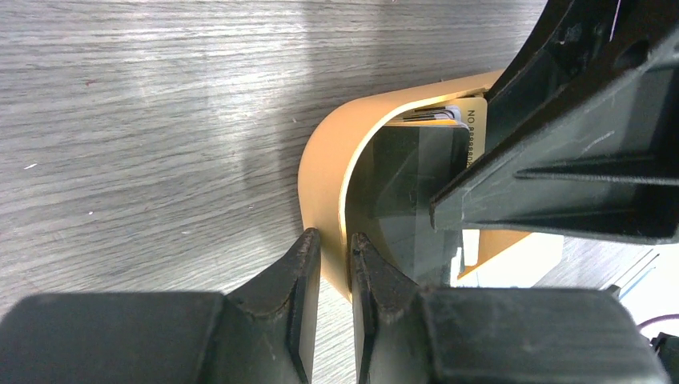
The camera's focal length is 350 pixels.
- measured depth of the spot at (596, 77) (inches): 4.0
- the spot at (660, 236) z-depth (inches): 4.5
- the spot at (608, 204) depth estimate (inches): 4.9
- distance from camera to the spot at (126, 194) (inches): 4.9
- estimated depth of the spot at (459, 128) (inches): 5.4
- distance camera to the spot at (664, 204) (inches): 4.5
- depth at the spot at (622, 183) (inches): 4.8
